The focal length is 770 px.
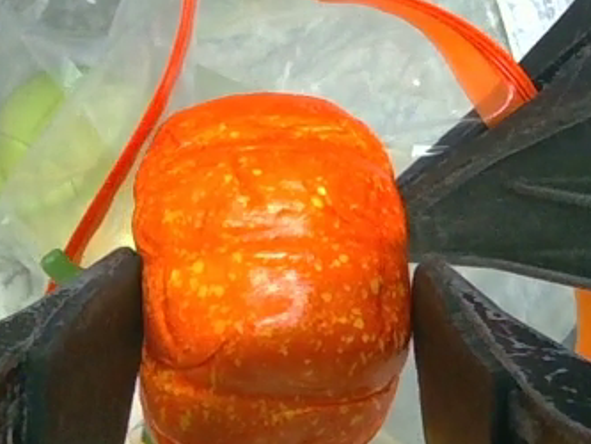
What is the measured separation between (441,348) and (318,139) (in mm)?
43

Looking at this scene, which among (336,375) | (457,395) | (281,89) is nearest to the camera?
(457,395)

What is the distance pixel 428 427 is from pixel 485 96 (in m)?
0.069

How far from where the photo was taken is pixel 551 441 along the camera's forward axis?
66 millimetres

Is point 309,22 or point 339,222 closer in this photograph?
point 339,222

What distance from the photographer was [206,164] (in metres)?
0.133

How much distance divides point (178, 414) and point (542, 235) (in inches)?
3.43

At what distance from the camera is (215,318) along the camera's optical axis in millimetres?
125

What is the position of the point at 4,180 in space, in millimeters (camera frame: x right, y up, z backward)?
(-133, 19, -352)

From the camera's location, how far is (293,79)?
18.37 inches

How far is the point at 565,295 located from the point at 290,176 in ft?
1.543

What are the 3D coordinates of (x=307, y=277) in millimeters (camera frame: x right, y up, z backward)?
(2, -9, -125)

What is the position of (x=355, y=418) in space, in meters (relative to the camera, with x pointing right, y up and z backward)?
(0.010, -0.033, -0.133)

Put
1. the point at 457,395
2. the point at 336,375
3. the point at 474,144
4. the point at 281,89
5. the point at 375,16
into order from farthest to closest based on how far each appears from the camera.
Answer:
the point at 375,16 → the point at 281,89 → the point at 474,144 → the point at 336,375 → the point at 457,395

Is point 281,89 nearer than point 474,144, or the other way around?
point 474,144

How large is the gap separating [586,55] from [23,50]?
0.314 metres

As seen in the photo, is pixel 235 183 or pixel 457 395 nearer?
pixel 457 395

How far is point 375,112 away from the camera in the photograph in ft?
1.621

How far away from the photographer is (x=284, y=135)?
13.6cm

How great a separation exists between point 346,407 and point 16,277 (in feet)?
0.895

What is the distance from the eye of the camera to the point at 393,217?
5.36 inches

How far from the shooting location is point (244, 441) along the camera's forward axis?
5.07 inches

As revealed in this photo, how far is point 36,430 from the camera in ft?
0.296
